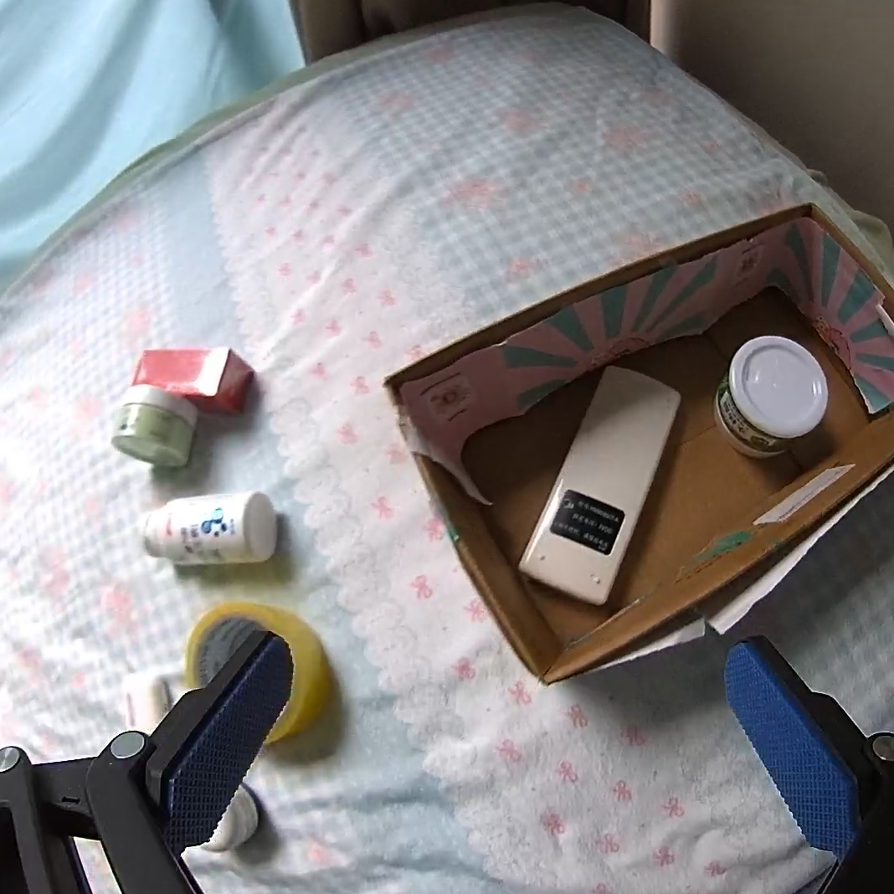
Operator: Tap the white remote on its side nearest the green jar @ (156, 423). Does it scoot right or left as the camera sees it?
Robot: Right
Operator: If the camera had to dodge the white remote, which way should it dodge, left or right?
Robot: Left
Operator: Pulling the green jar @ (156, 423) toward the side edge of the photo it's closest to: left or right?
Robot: Left
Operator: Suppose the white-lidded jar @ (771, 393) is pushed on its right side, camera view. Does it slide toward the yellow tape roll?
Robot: Yes
